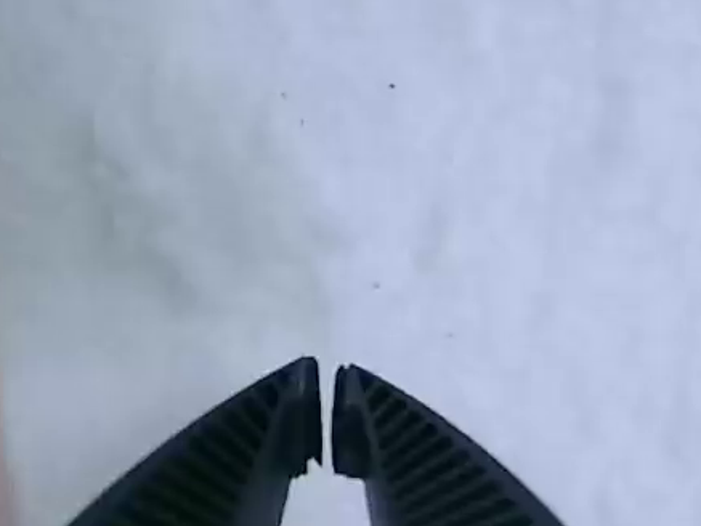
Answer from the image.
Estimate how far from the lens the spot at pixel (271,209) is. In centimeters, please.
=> 15 cm
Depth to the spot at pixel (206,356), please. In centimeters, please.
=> 16 cm
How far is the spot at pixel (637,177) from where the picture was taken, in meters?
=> 0.15 m
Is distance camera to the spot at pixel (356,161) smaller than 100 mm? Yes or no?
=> no
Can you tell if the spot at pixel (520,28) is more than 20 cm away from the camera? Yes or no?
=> no
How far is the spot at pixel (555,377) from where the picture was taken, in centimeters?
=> 16 cm
